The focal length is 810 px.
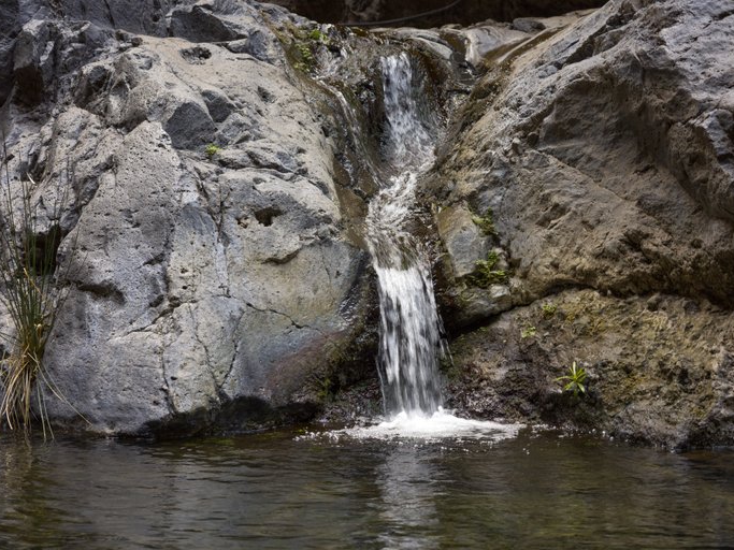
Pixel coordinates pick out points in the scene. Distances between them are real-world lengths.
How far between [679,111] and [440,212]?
250 cm

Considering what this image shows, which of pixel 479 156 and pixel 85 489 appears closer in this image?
pixel 85 489

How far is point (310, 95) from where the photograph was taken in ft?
28.1

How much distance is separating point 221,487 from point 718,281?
362 centimetres

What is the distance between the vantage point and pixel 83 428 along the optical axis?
5.80 m

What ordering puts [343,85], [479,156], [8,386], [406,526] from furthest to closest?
[343,85], [479,156], [8,386], [406,526]

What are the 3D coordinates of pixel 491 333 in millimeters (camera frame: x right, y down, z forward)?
(1028, 483, 6667)

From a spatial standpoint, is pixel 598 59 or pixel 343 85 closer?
pixel 598 59

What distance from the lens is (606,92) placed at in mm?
6607

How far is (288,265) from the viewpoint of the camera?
6.57 m

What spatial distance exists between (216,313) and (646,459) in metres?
3.23

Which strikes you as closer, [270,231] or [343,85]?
[270,231]

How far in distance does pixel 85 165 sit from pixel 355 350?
2.89 metres

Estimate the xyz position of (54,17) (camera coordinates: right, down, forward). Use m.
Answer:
(-3.50, -2.88, 9.15)

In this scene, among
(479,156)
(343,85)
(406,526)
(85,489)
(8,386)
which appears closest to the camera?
(406,526)

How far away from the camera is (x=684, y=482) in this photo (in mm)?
4137

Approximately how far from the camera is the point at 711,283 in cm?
562

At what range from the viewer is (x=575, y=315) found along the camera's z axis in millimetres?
6341

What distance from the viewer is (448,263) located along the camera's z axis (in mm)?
6998

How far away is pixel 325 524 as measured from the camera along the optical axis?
340 cm

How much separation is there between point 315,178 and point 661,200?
9.63ft

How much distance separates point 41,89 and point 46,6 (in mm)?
1040

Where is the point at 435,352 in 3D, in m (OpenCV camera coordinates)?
(0.57, 0.64, 6.66)
